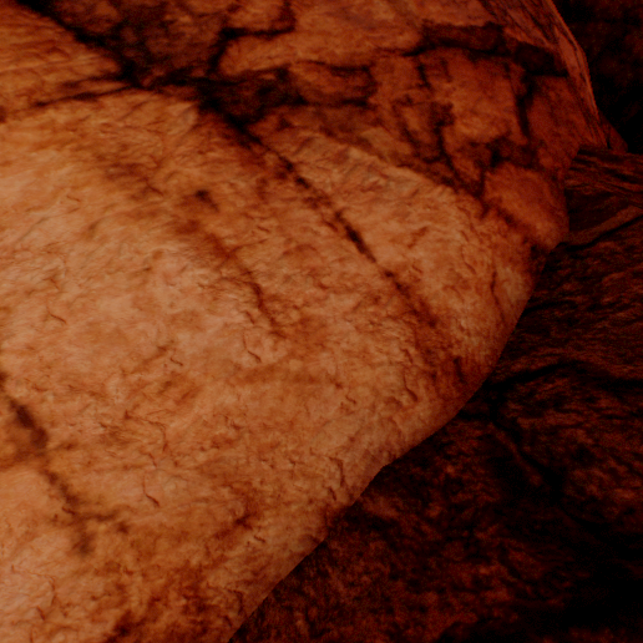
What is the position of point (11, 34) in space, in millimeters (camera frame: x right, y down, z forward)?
(-1731, -1591, 2217)

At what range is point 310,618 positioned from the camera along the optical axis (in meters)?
1.92

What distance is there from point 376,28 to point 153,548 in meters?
3.63

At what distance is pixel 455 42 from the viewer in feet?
10.6

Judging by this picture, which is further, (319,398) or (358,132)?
(358,132)

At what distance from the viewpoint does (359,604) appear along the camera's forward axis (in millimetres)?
1834

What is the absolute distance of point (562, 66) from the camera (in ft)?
13.7

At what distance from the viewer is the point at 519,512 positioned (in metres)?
1.82

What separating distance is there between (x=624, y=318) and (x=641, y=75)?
11.4m

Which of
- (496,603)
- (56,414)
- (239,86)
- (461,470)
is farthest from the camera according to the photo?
(239,86)

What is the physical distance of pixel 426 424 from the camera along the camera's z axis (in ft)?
7.83

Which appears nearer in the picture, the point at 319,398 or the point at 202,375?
the point at 202,375

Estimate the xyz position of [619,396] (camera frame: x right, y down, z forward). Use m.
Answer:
(1.44, 0.38, 2.02)

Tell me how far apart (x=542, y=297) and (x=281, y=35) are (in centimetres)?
245

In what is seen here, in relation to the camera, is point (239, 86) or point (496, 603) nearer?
point (496, 603)

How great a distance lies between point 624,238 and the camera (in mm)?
2683

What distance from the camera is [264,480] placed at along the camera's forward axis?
210cm

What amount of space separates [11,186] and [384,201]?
202cm

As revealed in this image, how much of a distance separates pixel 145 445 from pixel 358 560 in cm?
126

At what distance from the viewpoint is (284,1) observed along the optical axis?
2.85 metres

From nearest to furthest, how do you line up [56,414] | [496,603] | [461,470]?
[496,603], [56,414], [461,470]

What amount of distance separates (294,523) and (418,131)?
8.41ft

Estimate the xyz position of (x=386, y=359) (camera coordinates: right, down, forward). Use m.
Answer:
(0.37, 0.23, 2.31)
